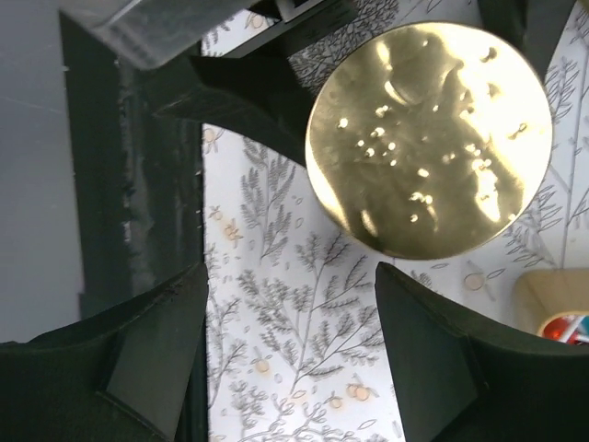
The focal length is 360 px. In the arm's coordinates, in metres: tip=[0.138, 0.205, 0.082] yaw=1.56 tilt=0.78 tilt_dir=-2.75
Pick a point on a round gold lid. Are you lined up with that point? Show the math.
Round gold lid: at (430, 126)
Going straight down, the gripper lands at: (336, 239)
Offset right in the picture ≈ 0.050 m
Offset up in the picture ≈ 0.057 m
Picture right, in the arm's axes = (cos(yaw), sin(yaw)) = (cos(1.56), sin(1.56)) = (0.011, 1.000)
Picture up, in the arm's axes = (-sin(yaw), cos(yaw)) = (-1.000, 0.011)
Move = offset right * picture right + offset up * picture up = 0.050 * (0.011, 1.000) + 0.057 * (-1.000, 0.011) = (-0.056, 0.051) m
New position = tip + move = (0.138, 0.205) + (-0.056, 0.051) = (0.082, 0.256) m
Length of the move = sqrt((-0.056)^2 + 0.051^2) = 0.076 m
Lined up (within 0.02 m)? 0.076 >= 0.02, so no
